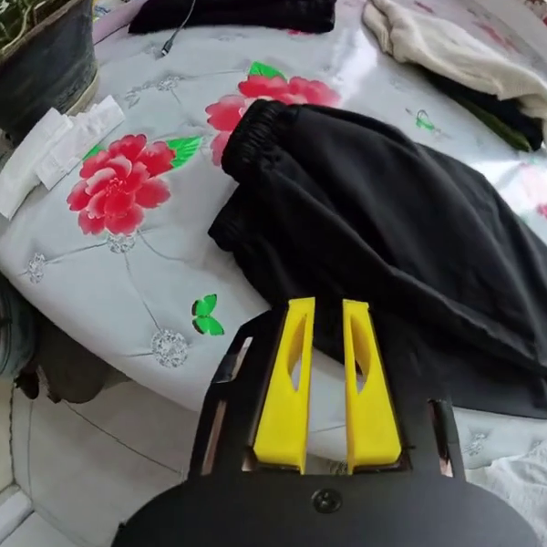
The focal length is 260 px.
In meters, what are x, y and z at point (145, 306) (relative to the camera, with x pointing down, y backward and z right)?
(0.026, -0.213, -0.113)

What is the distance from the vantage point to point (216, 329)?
0.21 metres

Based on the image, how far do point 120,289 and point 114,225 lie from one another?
2.47 inches

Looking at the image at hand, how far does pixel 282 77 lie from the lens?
0.949ft

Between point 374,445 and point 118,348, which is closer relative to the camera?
point 374,445

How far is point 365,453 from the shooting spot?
2.10 inches

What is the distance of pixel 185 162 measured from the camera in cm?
24.9

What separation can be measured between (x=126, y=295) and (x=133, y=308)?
14 mm

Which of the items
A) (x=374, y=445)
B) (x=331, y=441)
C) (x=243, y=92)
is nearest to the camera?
(x=374, y=445)

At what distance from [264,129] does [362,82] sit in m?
0.22

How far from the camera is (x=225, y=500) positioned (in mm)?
43

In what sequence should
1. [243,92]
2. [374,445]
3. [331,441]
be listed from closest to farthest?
1. [374,445]
2. [331,441]
3. [243,92]

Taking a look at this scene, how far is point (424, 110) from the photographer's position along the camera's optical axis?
31.3cm

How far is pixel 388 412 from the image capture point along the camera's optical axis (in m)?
0.06

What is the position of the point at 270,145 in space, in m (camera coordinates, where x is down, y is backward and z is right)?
(-0.112, -0.213, -0.007)

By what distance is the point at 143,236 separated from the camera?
22.8 centimetres

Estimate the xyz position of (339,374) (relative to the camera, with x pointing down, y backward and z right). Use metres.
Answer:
(0.089, -0.208, 0.056)

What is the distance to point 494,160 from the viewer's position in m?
0.32

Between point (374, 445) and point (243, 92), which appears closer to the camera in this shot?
point (374, 445)

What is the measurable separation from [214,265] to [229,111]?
0.18 m

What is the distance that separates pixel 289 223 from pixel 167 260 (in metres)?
0.11

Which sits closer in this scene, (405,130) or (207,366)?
(207,366)

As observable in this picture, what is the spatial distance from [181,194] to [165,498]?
240mm
